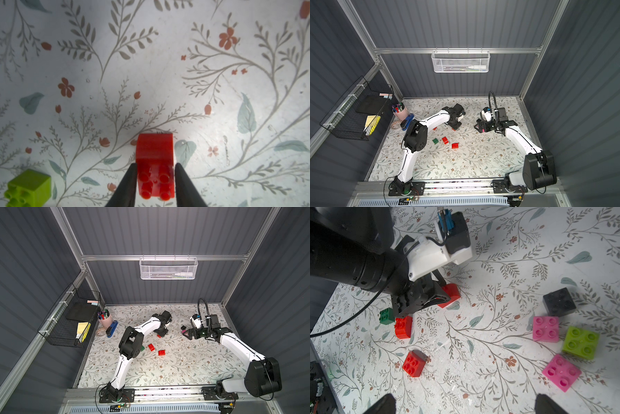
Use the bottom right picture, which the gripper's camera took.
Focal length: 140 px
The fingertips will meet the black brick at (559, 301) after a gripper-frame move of 0.129 meters to the right, 0.019 meters up and 0.131 meters forward.
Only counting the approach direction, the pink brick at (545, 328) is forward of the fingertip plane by 0.114 meters.
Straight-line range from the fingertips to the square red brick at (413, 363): 0.217 meters.
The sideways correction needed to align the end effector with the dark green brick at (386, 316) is 0.200 meters to the left.
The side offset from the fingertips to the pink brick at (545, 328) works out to 0.109 meters to the right.
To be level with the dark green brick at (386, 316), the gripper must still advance 0.260 meters.
